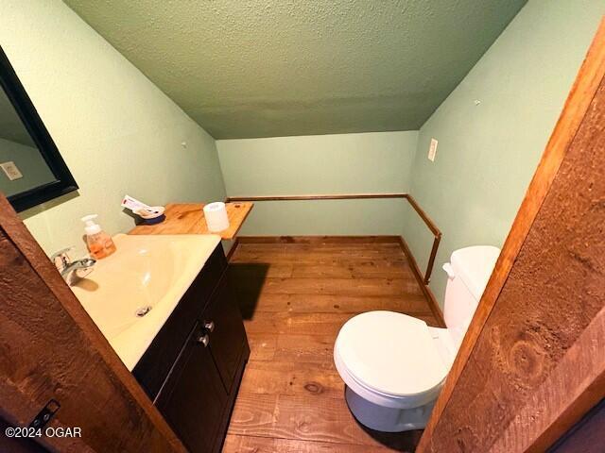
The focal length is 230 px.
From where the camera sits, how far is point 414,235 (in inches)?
79.9

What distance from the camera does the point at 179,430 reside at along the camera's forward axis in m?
0.74

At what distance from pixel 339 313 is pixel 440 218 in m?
0.95

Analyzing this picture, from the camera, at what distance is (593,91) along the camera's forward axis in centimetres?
25

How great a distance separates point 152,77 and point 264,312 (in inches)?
64.2

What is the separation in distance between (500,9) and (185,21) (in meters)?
1.21

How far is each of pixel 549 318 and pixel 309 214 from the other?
2.11m

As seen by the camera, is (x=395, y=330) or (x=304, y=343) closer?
(x=395, y=330)

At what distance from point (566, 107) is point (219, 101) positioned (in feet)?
5.29

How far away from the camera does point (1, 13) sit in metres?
0.72

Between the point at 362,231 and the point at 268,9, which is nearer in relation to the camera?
the point at 268,9

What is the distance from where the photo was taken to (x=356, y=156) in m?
2.05

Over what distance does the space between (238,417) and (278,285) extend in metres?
0.94

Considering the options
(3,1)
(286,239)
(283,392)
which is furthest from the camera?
(286,239)

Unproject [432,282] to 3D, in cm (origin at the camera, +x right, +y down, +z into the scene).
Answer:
(94, 41, 169)

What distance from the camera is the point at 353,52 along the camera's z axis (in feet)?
3.58

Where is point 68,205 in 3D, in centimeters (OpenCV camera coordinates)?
(-91, -8, 91)

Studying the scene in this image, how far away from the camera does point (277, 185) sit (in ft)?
7.41

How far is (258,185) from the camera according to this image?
2281 mm

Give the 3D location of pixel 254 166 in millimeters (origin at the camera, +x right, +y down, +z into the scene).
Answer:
(-446, -560, 2184)

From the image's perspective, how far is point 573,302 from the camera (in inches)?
10.9

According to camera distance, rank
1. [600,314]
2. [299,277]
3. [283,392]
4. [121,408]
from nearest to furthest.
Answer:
[600,314]
[121,408]
[283,392]
[299,277]
